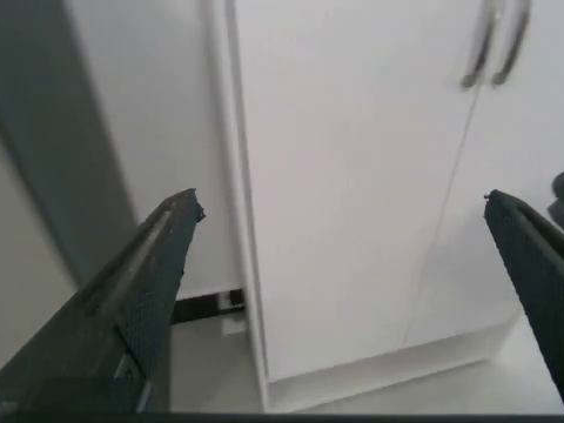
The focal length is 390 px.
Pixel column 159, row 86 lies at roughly five hundred sixty-one millimetres from the camera.
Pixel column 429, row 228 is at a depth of four hundred seventy-six millimetres.
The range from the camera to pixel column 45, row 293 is three hundred ninety millimetres.
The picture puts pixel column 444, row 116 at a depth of three hundred eighty-seven millimetres.
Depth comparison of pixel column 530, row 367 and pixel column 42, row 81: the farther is pixel column 530, row 367.
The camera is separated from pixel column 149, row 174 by six hundred twenty-five millimetres.
